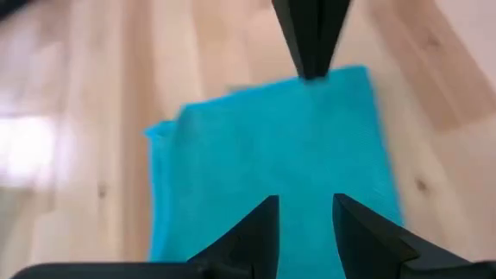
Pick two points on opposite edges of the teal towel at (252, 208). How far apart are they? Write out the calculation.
True size ~ 16.2 cm
Edge pixels: (153, 229), (393, 179)
Size in pixels = sqrt((393 - 153)**2 + (229 - 179)**2) = 245 px
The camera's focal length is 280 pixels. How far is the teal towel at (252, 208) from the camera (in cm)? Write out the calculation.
Distance = focal length * true size / size in pixels = 280 * 16.2 / 245 = 18.5 cm
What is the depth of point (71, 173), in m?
0.246
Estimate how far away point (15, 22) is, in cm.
37.9
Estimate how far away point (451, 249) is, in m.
0.137
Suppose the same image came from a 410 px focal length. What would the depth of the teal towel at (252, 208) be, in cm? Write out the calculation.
Distance = focal length * true size / size in pixels = 410 * 16.2 / 245 = 27.1 cm
